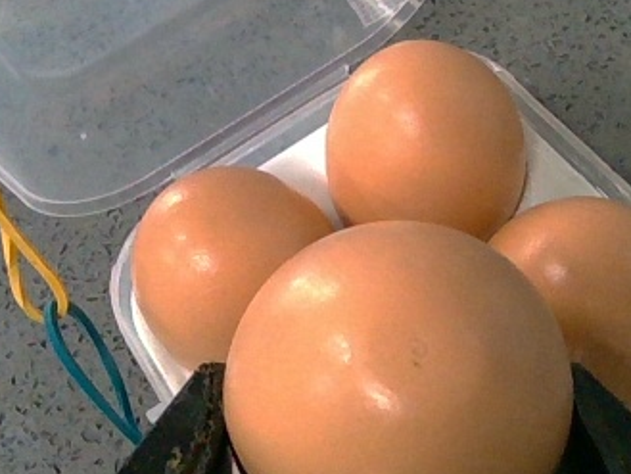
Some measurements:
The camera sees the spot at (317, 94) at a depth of 178 mm.
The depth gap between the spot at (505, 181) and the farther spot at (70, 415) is 38 mm.
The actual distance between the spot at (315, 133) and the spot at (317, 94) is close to 10 mm.
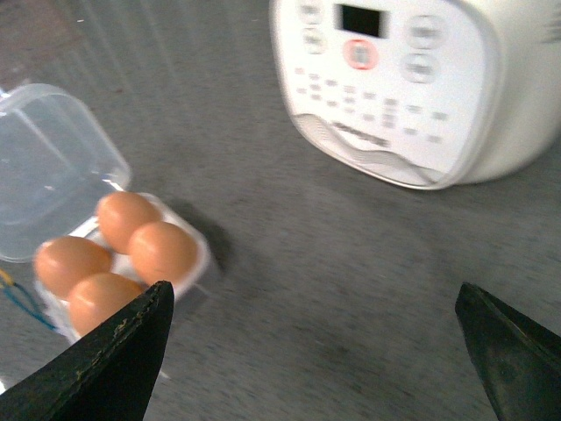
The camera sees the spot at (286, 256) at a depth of 261 mm.
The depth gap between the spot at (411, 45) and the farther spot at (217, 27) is 364 mm.
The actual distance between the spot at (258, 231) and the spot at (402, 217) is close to 112 mm.
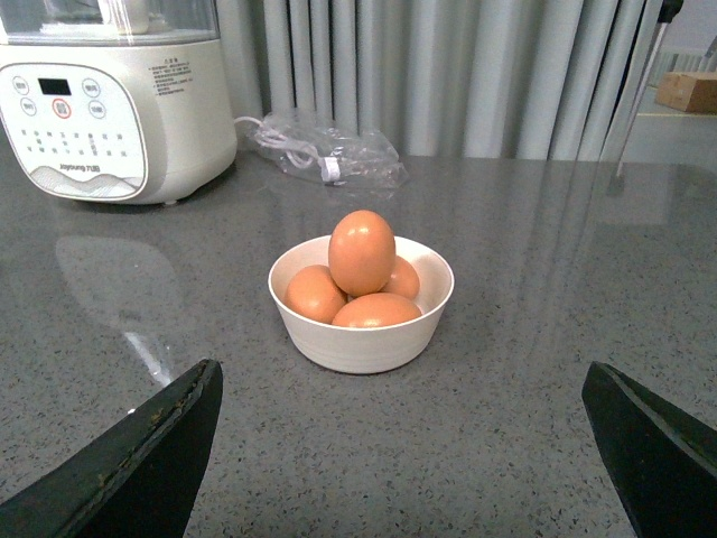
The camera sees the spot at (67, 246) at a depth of 423 mm.
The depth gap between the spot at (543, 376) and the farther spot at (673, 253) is 139 mm.
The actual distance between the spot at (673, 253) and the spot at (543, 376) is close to 243 mm.
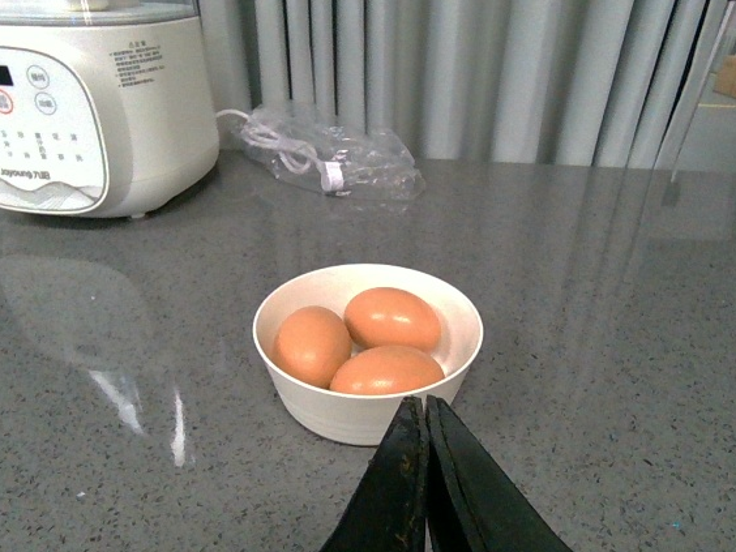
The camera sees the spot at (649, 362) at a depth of 318 mm.
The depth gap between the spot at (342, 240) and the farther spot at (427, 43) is 174 mm.
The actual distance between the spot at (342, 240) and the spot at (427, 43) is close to 319 mm.
